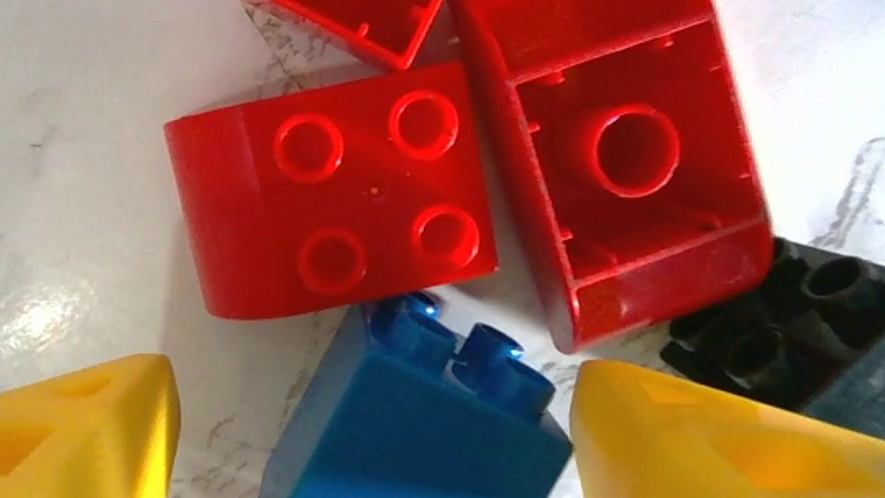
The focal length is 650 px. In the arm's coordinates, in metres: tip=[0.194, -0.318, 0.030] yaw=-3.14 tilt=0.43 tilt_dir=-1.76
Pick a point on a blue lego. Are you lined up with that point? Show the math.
Blue lego: pixel (412, 474)
Going straight down, the gripper lands at: (375, 391)
Offset right in the picture: about 0.005 m
Offset up in the picture: about -0.006 m
Picture right, in the arm's axes = (cos(yaw), sin(yaw)) = (cos(-3.14), sin(-3.14)) = (-1.000, -0.002)
Picture up, in the arm's axes = (-sin(yaw), cos(yaw)) = (0.002, -1.000)
Move = offset right * picture right + offset up * picture up = 0.005 * (-1.000, -0.002) + (-0.006) * (0.002, -1.000) = (-0.005, 0.006) m
New position = tip + move = (0.194, -0.318) + (-0.005, 0.006) = (0.189, -0.312) m
Length of the move = sqrt((-0.005)^2 + 0.006^2) = 0.008 m
Lined up (within 0.02 m)? 0.008 < 0.02, so yes
